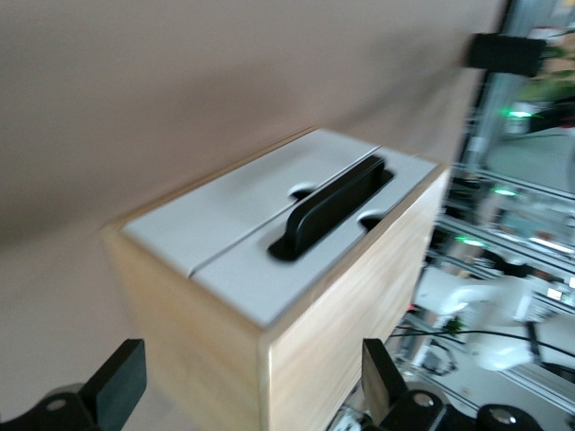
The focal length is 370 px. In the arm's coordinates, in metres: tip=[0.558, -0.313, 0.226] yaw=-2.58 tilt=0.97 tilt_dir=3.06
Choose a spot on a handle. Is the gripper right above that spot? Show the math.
Handle: pixel (332, 204)
Going straight down, the gripper lands at: (39, 180)
Error right in the image ≈ 0.174 m
Error up in the image ≈ -0.045 m
Image right, in the arm's axes = (cos(yaw), sin(yaw)) = (cos(-2.58), sin(-2.58)) = (-0.846, -0.533)
Image up, in the arm's axes = (-sin(yaw), cos(yaw)) = (0.533, -0.846)
Move = error right · image right + error up · image up = 0.174 · (-0.846, -0.533) + (-0.045) · (0.533, -0.846) = (-0.171, -0.055) m
Target = tip + move = (0.558, -0.313) + (-0.171, -0.055) = (0.387, -0.368) m
Distance to move = √((-0.171)² + (-0.055)²) = 0.180 m
Lined up (within 0.02 m)? 0.180 ≥ 0.02, so no
